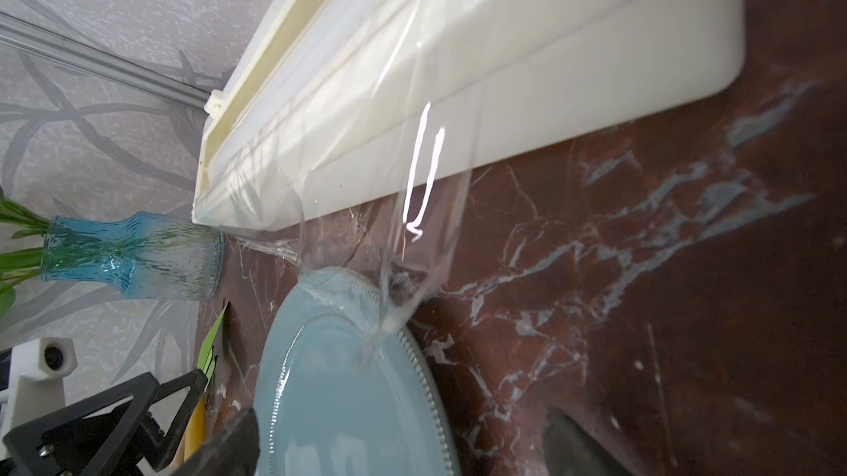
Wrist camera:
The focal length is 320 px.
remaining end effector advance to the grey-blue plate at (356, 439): 2.0 in
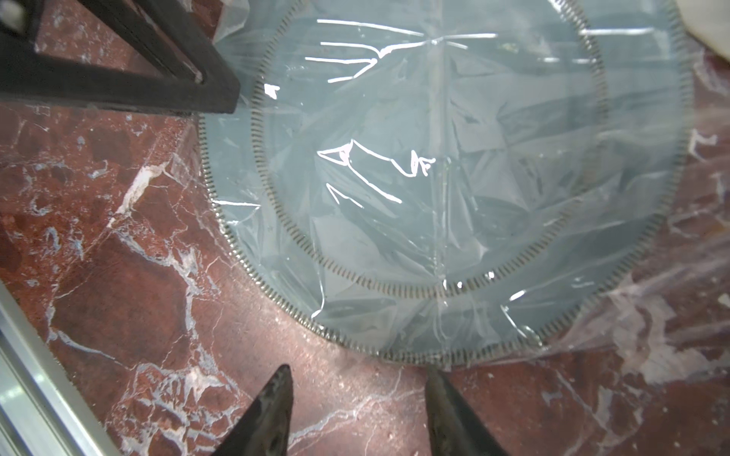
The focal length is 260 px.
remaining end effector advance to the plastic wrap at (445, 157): 2.4 in
